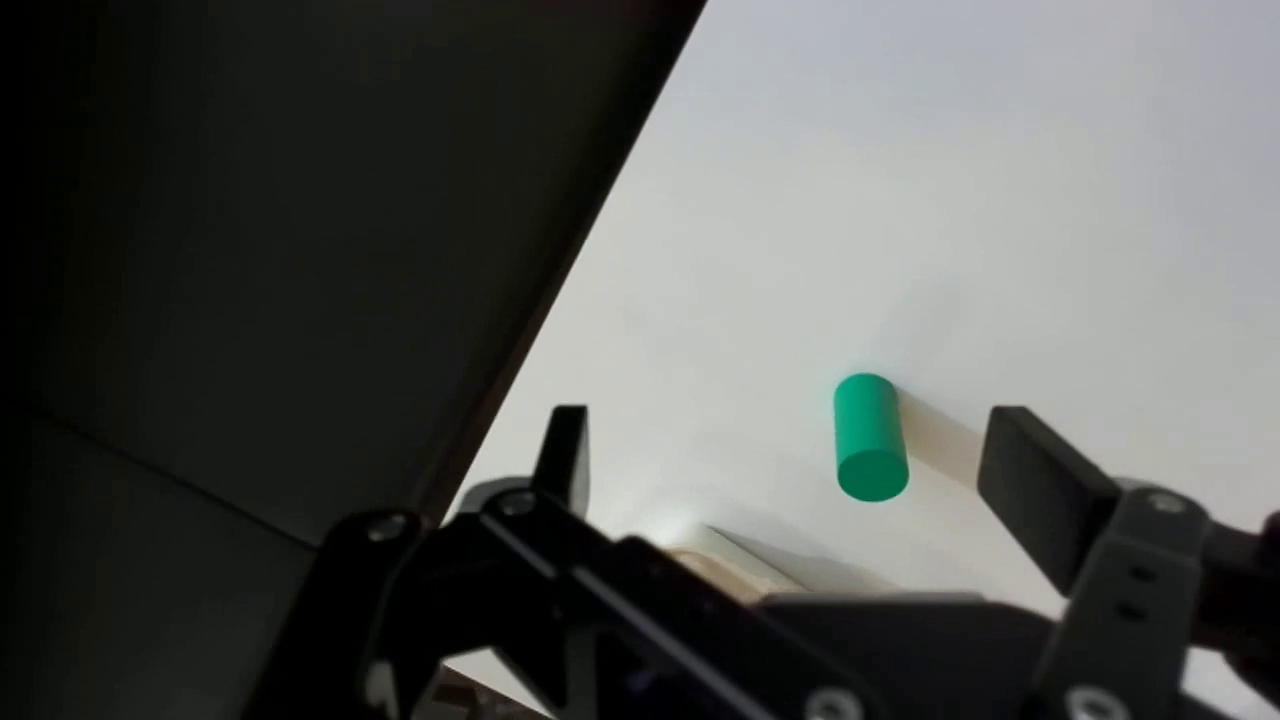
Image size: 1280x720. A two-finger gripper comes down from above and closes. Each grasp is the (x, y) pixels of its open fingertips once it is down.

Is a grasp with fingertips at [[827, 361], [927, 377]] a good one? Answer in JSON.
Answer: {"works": false, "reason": "misses"}

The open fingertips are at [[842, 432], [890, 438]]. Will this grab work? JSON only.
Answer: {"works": false, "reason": "too_narrow"}

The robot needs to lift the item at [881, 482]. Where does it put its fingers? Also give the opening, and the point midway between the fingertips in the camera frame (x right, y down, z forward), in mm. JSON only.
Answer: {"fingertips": [[811, 437], [927, 428]], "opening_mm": 51, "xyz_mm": [103, 33, 337]}

